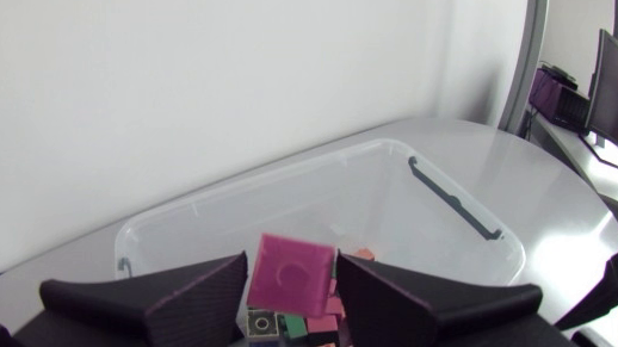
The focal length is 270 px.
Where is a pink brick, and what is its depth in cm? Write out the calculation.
Pixel: (292, 266)
Opposite edges: (254, 269), (329, 283)
Apparent size = sqrt((329 - 254)**2 + (283 - 269)**2) = 76 px
Real size ~ 2.7 cm
Depth = focal length * real size / apparent size = 270 * 2.7 / 76 = 9.6 cm
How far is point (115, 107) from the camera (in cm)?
33.3
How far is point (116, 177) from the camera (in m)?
0.393
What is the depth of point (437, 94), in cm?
74.8
